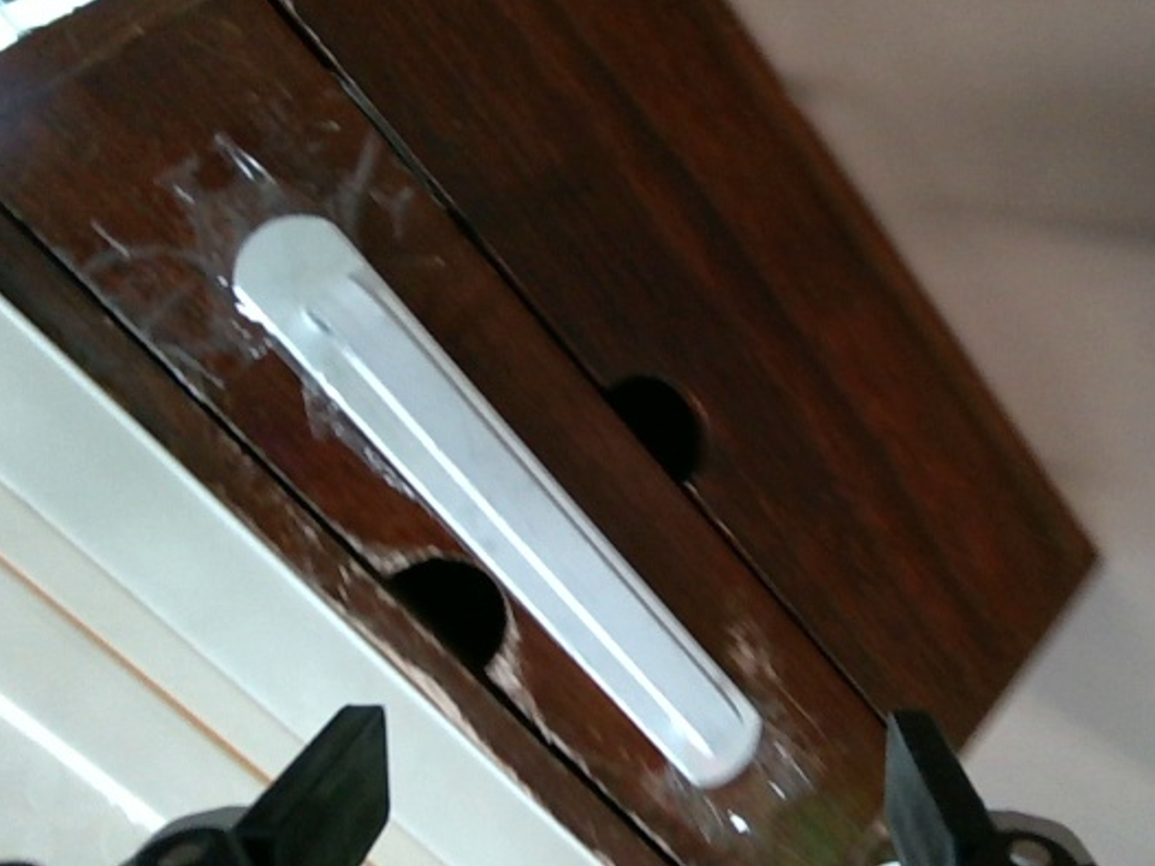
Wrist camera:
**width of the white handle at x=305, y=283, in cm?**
3.0 centimetres

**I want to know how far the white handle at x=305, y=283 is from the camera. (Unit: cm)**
22.0 centimetres

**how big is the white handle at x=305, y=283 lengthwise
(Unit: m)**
0.219 metres

